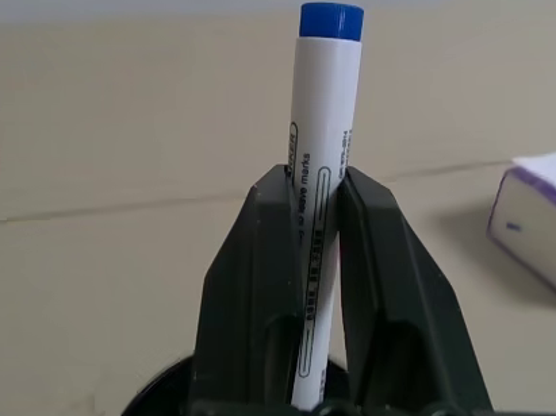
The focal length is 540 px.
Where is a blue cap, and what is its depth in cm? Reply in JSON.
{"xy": [322, 19], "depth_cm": 11.6}
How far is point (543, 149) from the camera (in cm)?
53.0
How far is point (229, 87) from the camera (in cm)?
64.4
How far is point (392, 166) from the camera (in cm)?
49.5
